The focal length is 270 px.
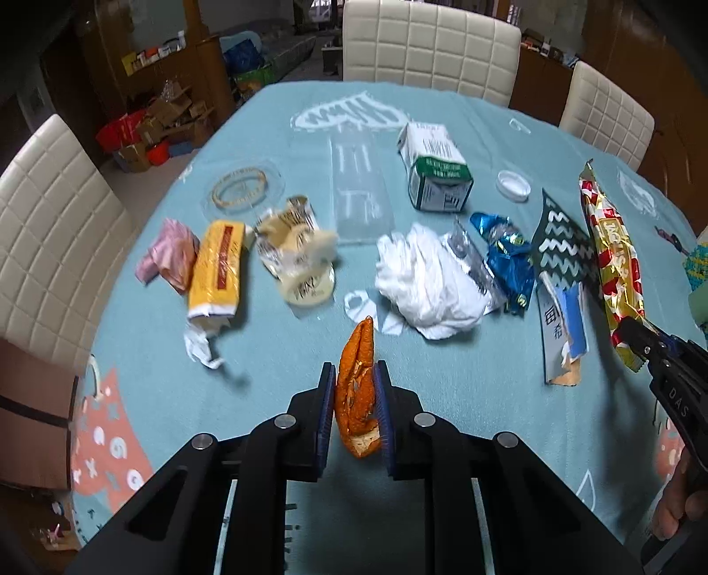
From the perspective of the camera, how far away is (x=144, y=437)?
0.13 meters

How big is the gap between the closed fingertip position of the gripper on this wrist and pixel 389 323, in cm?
5.4

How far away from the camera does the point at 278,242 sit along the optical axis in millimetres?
184

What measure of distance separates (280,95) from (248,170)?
0.799ft

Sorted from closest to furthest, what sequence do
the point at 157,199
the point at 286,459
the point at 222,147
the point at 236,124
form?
the point at 286,459 → the point at 222,147 → the point at 236,124 → the point at 157,199

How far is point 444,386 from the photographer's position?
15.6 centimetres

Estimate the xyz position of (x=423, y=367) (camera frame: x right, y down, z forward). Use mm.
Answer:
(43, 42, 162)

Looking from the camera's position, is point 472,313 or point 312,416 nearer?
point 312,416

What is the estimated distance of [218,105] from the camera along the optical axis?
4.907 ft

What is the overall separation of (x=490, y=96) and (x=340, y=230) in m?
0.57

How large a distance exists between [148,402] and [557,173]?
0.52 m

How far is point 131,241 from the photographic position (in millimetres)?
466

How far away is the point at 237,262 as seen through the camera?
17.1cm

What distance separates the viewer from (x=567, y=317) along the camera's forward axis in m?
0.15

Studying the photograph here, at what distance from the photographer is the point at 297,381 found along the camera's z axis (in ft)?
0.52

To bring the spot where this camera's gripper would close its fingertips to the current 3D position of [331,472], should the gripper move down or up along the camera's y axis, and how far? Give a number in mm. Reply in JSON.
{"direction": "down", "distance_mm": 64}

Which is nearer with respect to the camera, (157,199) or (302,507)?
(302,507)

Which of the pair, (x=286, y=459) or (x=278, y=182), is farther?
(x=278, y=182)

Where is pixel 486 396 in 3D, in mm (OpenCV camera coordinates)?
(85, 62, 152)

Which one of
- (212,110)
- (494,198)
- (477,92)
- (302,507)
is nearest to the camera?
(302,507)

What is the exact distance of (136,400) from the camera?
145 mm

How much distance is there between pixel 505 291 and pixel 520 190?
15.1 centimetres

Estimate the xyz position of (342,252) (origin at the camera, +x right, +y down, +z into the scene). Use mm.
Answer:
(-9, -36, 201)

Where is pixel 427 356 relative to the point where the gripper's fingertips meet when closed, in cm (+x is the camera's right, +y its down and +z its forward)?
(4.6, 0.0, 3.5)

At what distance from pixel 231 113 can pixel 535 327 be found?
93.58 inches

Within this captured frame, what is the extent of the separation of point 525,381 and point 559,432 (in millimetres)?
52

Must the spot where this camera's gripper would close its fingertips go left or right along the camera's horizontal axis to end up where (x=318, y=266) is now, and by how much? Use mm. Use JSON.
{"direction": "left", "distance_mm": 24}
